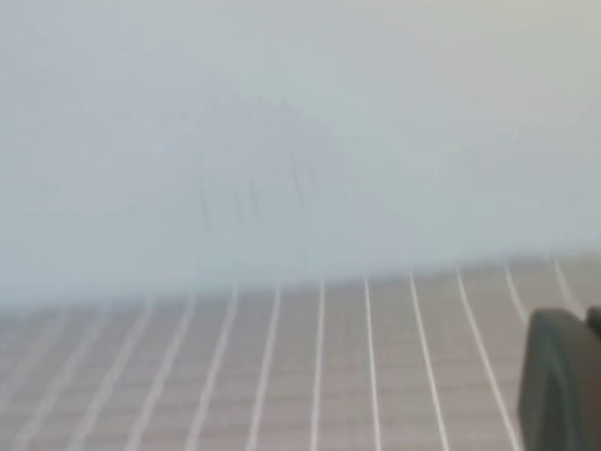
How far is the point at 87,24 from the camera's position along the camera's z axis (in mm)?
747

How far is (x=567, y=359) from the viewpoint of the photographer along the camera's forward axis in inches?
3.78

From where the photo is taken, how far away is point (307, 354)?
70.7 cm

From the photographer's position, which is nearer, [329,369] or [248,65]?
[329,369]

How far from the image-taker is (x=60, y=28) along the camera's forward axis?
75.0 centimetres

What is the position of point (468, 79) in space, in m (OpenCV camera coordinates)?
(0.167, -0.146, 0.750)

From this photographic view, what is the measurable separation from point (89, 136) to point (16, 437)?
320 mm

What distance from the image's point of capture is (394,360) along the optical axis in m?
0.678

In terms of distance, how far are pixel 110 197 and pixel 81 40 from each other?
17.0cm

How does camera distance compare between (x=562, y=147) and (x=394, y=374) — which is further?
(x=562, y=147)

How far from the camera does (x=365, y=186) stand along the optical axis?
0.802 metres

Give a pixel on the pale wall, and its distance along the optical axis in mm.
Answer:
(276,76), 757 mm

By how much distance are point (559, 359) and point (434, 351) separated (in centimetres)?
60.2

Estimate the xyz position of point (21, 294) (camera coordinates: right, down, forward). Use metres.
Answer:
(-0.322, 0.080, 0.868)

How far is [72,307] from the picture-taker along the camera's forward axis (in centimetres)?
86.9

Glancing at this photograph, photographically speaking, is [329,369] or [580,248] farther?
[580,248]

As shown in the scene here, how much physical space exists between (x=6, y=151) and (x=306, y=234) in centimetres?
33.5

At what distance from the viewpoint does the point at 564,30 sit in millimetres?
727
